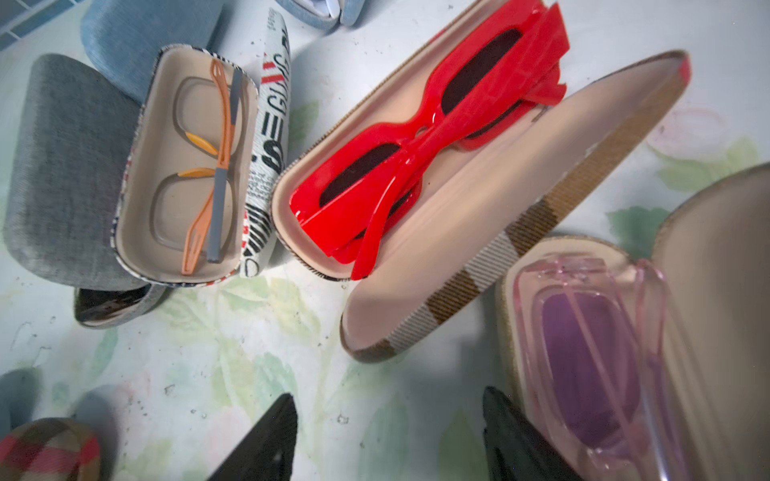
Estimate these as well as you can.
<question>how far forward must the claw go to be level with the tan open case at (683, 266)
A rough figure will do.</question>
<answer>Projected onto the approach axis, the distance from the fingertips to the tan open case at (683, 266) comes to 4 cm.</answer>
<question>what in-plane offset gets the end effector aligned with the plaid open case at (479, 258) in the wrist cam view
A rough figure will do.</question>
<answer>The planar move that aligns the end effector with the plaid open case at (479, 258) is 3 cm right and 5 cm up.</answer>
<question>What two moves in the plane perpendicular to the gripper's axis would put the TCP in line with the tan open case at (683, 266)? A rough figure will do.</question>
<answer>To line the gripper up with the tan open case at (683, 266), it should move 12 cm right and 3 cm up.</answer>
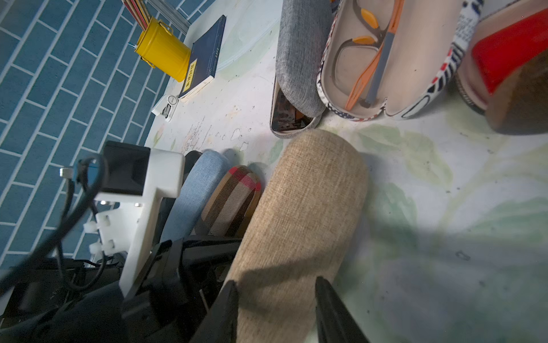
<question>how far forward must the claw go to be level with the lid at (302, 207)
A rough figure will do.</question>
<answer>Projected onto the approach axis, the distance from the fingertips to the lid at (302, 207) comes to 3 cm.</answer>
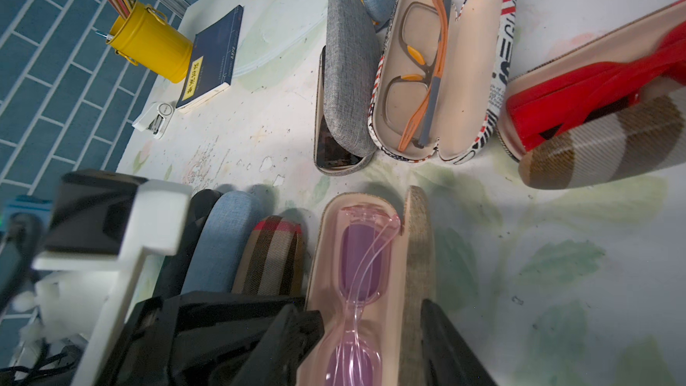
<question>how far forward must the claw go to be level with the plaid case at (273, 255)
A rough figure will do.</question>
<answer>Projected onto the approach axis, the distance from the fingertips to the plaid case at (273, 255) comes to 10 cm.</answer>
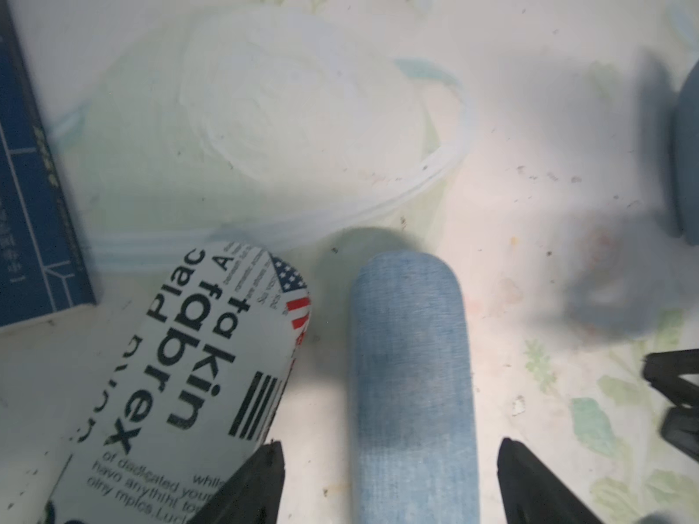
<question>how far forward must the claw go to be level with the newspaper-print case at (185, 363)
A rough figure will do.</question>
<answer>Projected onto the approach axis, the distance from the fingertips to the newspaper-print case comes to 2 cm.</answer>
